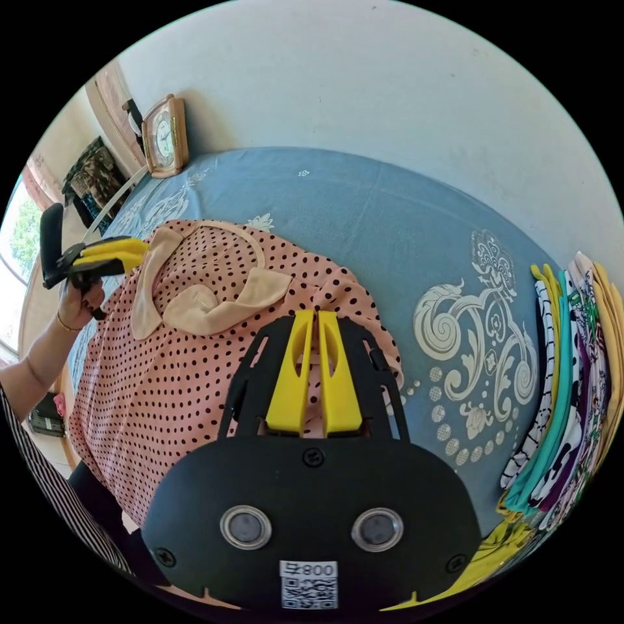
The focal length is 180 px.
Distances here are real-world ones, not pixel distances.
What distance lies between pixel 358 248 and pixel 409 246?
71 millimetres

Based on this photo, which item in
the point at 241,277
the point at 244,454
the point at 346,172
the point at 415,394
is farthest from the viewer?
the point at 346,172

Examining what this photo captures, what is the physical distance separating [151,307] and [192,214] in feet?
0.760

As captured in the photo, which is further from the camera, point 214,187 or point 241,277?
point 214,187

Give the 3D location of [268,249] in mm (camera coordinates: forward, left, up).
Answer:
(219, 53, 86)

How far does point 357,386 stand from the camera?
72 millimetres

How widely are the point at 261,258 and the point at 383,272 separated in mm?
149

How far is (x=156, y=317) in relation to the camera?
0.660ft

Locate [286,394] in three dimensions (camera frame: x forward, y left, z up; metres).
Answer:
(0.069, 0.010, -0.031)

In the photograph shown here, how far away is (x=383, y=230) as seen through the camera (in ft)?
0.742

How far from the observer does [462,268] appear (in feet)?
0.638

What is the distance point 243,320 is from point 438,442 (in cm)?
24.4

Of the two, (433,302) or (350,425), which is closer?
(350,425)

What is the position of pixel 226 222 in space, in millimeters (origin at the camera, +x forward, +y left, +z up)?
(245, 132, 147)

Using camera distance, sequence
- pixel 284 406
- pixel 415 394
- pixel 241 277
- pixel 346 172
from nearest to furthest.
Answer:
1. pixel 284 406
2. pixel 415 394
3. pixel 241 277
4. pixel 346 172

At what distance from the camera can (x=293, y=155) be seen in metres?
0.329

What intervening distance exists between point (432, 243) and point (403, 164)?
0.229 meters

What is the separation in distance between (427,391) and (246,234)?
0.293 metres

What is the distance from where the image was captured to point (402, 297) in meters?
0.194

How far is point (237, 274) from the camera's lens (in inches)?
8.25

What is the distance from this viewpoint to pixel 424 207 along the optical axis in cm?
23.4

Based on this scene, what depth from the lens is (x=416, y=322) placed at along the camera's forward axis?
0.182 m

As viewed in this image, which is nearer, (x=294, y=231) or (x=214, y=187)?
(x=294, y=231)
